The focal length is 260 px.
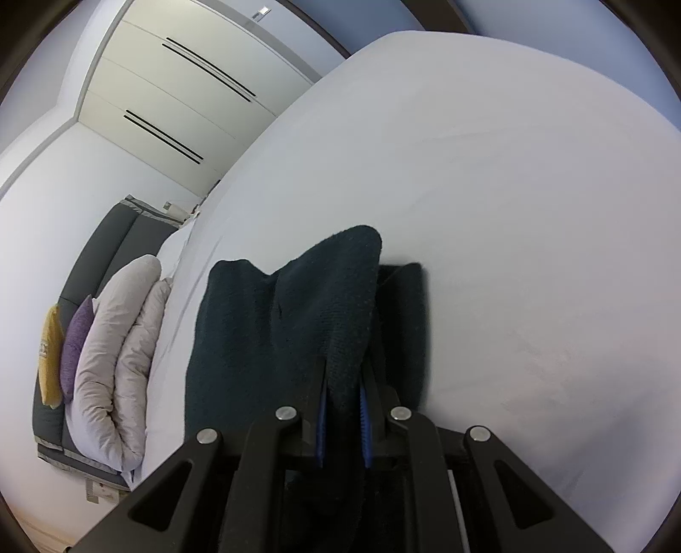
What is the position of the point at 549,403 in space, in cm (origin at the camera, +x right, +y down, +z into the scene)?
(10.0, 5.4, 8.8)

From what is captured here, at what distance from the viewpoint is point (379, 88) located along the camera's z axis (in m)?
0.388

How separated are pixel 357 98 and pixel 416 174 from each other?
14.20 inches

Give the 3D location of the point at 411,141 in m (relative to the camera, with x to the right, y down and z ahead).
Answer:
(0.077, -0.164, 0.246)

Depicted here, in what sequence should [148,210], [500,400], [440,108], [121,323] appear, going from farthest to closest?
[148,210] > [121,323] > [440,108] > [500,400]

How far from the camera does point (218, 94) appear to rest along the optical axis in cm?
151.8

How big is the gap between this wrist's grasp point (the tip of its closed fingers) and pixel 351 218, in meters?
0.170

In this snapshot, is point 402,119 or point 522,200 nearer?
point 522,200

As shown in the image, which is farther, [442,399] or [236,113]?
[236,113]

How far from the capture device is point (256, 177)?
0.660 metres

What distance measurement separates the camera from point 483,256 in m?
0.146

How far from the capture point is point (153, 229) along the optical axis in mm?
1629

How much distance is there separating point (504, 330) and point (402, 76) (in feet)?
1.557

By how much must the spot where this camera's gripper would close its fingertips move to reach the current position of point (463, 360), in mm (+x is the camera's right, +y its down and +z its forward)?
(66, 2, 1)

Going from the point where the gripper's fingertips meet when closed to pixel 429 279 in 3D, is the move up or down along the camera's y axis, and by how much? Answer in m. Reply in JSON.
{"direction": "up", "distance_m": 0.044}

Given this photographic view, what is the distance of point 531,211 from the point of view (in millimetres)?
131

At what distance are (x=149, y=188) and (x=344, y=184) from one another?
2556 millimetres

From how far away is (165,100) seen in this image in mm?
1394

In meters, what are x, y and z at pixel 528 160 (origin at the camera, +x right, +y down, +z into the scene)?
(0.141, -0.099, 0.141)

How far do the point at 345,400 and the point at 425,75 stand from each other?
0.458m

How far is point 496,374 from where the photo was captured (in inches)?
4.50

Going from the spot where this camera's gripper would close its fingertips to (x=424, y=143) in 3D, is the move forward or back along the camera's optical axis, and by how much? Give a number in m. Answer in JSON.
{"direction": "forward", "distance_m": 0.100}

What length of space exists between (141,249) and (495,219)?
209.6 centimetres

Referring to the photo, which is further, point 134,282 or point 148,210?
point 148,210

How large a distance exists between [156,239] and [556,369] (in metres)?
2.203

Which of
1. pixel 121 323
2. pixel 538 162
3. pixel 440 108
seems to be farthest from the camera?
pixel 121 323

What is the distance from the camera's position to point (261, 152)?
832 mm
